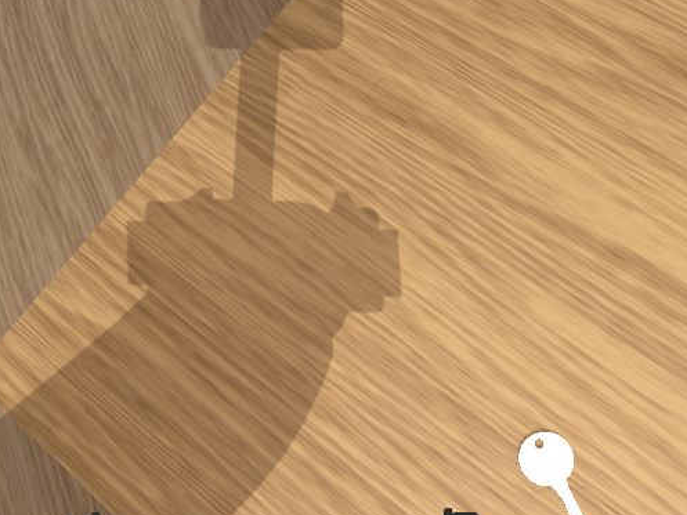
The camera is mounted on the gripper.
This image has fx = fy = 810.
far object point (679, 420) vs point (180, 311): point (180, 311)
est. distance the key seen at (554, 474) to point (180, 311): 0.184 m
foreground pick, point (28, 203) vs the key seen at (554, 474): the key seen at (554, 474)
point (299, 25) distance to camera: 0.419 m
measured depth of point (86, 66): 0.436 m
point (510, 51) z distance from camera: 0.391 m
